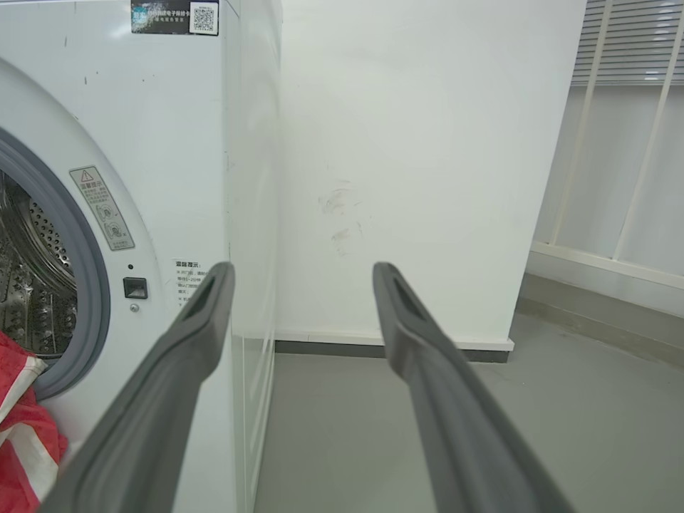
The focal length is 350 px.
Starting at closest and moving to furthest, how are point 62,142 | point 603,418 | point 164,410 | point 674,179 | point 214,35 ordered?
1. point 164,410
2. point 214,35
3. point 62,142
4. point 603,418
5. point 674,179

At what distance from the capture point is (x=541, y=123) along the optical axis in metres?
0.866

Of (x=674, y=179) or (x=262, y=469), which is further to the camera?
(x=674, y=179)

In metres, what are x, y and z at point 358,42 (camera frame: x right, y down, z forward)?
(0.037, -0.479, 0.787)

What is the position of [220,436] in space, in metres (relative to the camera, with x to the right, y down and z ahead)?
(-0.130, 0.193, 0.365)

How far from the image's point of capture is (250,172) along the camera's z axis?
375 mm

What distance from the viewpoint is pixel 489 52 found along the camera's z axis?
0.809 metres

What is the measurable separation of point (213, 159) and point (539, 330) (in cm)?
132.2

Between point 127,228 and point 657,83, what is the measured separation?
1.560 metres

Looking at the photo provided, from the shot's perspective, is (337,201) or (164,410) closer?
(164,410)

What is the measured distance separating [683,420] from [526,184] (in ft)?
2.262

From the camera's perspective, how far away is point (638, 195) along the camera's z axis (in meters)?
1.266

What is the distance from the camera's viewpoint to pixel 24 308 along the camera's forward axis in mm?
590

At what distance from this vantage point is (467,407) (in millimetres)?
68

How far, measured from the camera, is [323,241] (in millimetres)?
938

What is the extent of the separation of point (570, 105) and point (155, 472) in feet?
5.267

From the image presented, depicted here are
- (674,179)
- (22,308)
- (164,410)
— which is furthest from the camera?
(674,179)

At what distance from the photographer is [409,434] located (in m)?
0.796

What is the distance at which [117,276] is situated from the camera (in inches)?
12.41

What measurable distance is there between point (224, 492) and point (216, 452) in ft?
0.218

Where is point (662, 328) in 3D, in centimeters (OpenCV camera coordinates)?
(106.7, 23.9, 126.7)

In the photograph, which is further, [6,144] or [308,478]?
[308,478]

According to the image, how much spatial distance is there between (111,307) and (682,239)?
5.340ft
